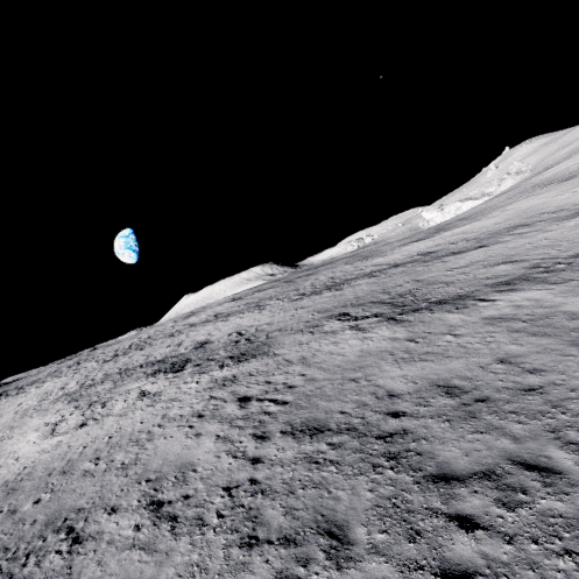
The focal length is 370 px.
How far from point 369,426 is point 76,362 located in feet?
203

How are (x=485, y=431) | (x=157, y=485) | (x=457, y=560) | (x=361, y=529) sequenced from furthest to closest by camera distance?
(x=157, y=485)
(x=485, y=431)
(x=361, y=529)
(x=457, y=560)

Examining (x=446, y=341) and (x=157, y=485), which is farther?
(x=446, y=341)

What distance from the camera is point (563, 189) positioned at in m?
41.0

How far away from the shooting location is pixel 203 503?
30.6 ft

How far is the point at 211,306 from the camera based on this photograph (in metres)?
71.7

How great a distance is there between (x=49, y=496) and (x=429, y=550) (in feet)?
42.4

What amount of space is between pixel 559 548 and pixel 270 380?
12.3 m

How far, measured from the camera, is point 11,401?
45.8 meters

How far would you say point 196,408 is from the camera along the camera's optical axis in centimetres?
1626

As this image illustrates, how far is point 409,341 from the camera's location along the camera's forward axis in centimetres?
1537

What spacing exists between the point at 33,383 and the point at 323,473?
58284 millimetres

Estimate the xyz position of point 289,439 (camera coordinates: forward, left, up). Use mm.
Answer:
(10854, -28, -4440)

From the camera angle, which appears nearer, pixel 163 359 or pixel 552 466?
pixel 552 466

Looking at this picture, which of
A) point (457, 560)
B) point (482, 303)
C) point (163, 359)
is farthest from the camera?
point (163, 359)

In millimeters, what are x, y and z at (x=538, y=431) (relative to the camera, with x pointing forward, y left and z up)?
(7665, -5487, -3138)

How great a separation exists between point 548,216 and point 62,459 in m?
39.2

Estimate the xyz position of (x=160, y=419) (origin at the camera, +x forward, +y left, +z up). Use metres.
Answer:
(16.55, 5.55, -5.71)

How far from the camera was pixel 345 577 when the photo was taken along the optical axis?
5.95 m

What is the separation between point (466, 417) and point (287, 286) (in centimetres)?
4893

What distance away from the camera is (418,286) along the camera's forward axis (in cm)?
2479

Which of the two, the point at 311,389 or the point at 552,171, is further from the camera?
the point at 552,171

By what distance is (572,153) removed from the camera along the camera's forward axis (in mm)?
66599
